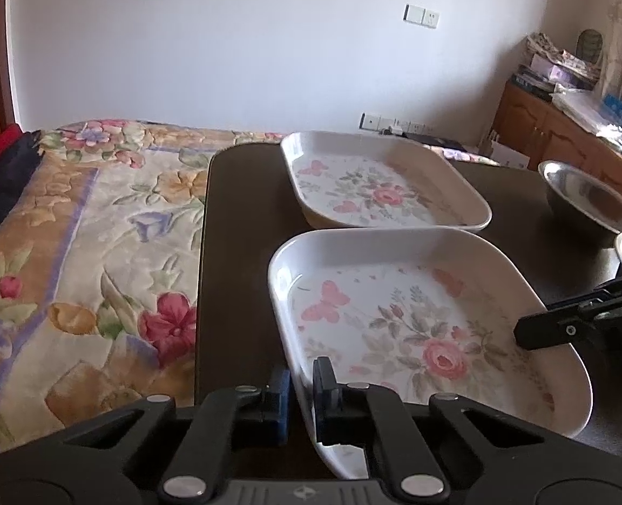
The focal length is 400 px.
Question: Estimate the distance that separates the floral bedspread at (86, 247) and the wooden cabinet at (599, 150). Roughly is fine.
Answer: approximately 171 cm

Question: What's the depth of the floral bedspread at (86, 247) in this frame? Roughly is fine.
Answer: approximately 62 cm

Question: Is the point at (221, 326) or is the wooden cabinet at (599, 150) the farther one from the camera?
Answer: the wooden cabinet at (599, 150)

